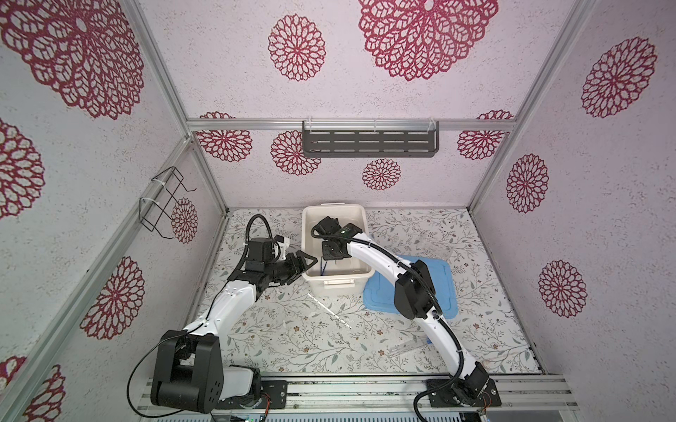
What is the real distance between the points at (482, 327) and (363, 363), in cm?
42.3
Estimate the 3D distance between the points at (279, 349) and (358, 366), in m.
0.26
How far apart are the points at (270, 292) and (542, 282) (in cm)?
93.5
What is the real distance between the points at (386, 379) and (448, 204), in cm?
85.9
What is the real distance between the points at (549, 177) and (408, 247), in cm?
52.0
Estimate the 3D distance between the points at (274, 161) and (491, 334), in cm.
102.2
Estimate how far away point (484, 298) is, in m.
0.95
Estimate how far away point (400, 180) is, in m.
1.18
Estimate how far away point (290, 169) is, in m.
1.12
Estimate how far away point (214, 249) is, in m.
1.14
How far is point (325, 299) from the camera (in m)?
0.95
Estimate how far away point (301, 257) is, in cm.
77.7
